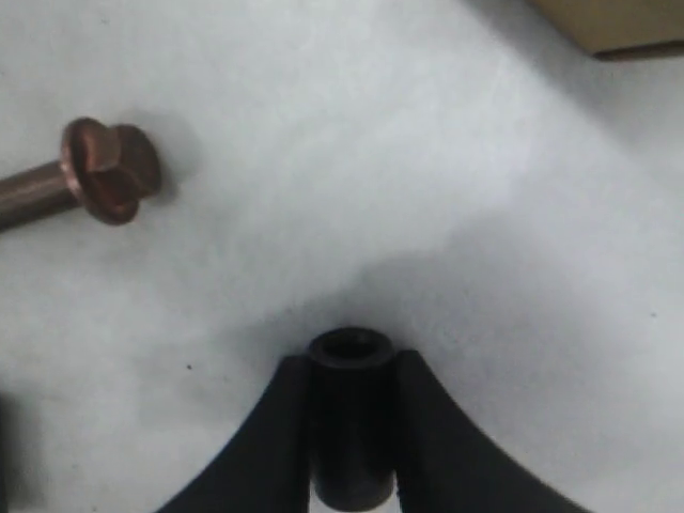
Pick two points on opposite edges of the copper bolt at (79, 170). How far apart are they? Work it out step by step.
Physical span ≈ 1.5 cm
Edges: (78, 119), (81, 205)
Span in pixels = √((81 - 78)² + (205 - 119)²) = 86 px
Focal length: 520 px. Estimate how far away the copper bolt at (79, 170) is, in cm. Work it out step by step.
Depth = focal length · physical span / span in pixels = 520 · 1.5 / 86 = 9.1 cm
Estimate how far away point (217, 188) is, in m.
0.10
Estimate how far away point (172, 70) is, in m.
0.10
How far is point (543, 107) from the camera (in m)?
0.10
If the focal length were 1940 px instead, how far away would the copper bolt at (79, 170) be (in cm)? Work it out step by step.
Depth = focal length · physical span / span in pixels = 1940 · 1.5 / 86 = 33.8 cm
